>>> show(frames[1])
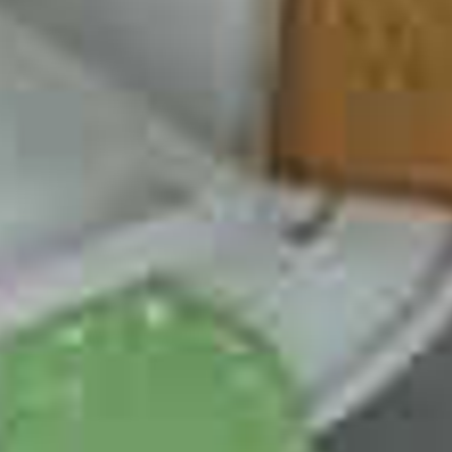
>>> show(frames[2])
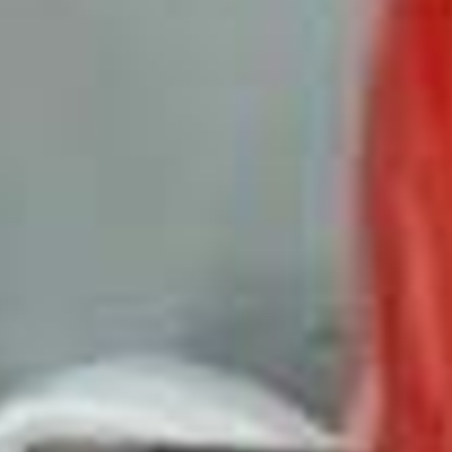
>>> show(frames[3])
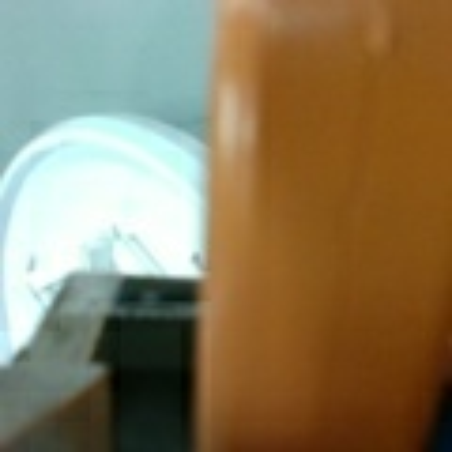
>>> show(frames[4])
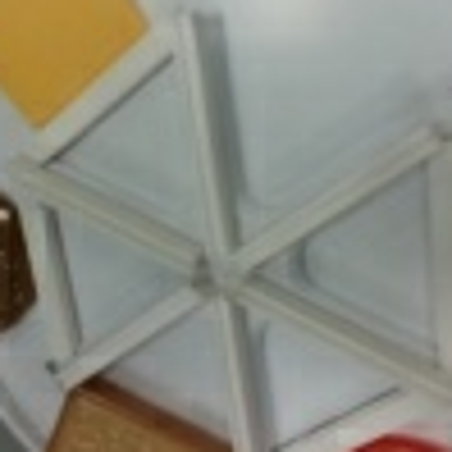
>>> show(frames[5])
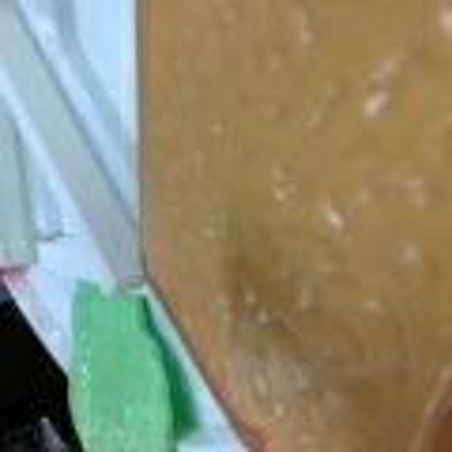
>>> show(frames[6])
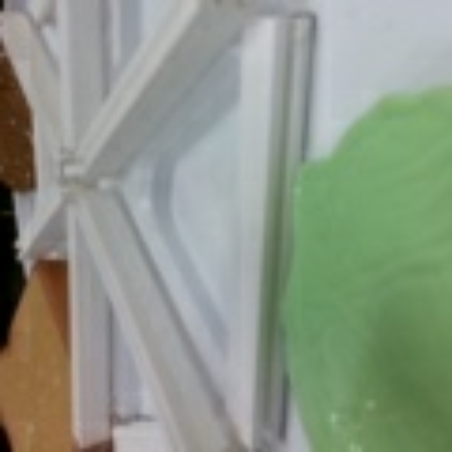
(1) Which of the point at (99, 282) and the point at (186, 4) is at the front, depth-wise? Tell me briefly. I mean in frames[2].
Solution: the point at (186, 4)
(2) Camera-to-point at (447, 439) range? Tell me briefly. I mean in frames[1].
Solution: Looks like 360 mm.
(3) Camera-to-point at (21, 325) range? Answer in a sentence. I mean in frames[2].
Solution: The camera is 497 mm from the point at (21, 325).
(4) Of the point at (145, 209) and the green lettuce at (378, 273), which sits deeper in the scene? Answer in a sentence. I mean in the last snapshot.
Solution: The point at (145, 209) is deeper.
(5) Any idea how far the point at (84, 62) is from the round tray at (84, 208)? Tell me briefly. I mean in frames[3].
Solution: approx 164 mm
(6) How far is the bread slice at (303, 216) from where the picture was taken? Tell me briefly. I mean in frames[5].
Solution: 61 mm or so.
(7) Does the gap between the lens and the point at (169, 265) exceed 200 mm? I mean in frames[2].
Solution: yep
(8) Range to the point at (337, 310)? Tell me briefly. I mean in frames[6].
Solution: Close to 88 mm.
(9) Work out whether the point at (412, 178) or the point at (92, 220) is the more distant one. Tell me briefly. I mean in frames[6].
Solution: The point at (92, 220), by depth.
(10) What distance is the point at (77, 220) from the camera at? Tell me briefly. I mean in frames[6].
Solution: Maybe 168 mm.
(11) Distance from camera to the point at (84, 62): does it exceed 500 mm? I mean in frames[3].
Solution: nope
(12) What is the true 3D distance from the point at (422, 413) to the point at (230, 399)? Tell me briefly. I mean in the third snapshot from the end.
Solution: Somewhere around 70 mm.
